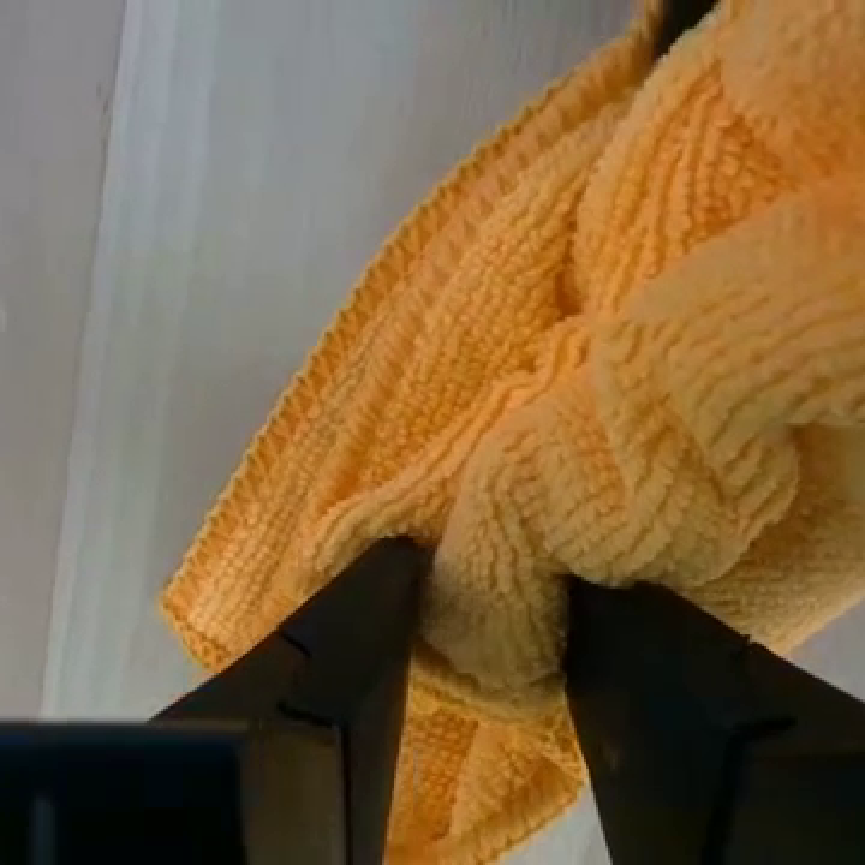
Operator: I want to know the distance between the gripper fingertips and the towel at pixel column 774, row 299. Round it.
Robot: About 5 centimeters.
